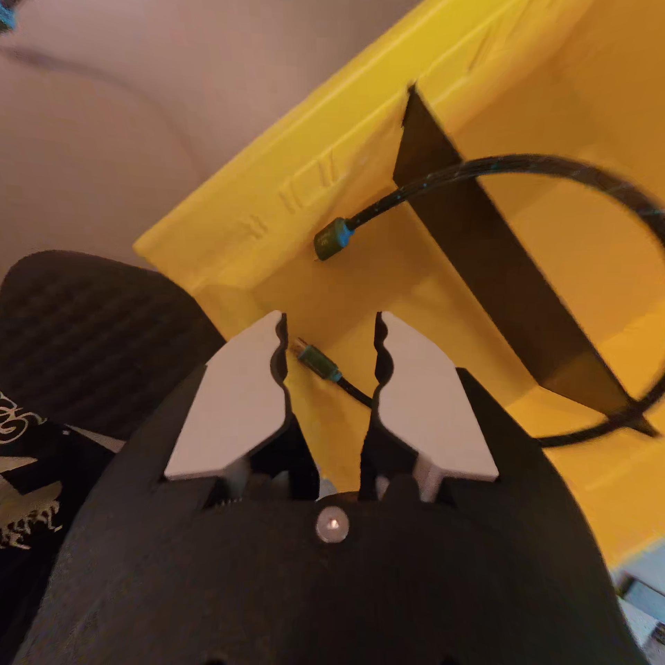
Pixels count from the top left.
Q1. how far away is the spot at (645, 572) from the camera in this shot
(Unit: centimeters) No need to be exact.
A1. 21

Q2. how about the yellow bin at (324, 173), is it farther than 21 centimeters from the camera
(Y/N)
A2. N

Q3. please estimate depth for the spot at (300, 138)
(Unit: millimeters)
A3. 113

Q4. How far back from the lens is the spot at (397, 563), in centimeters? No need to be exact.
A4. 5

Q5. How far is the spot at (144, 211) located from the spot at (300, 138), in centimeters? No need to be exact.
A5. 17

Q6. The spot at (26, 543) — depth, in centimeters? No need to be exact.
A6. 24

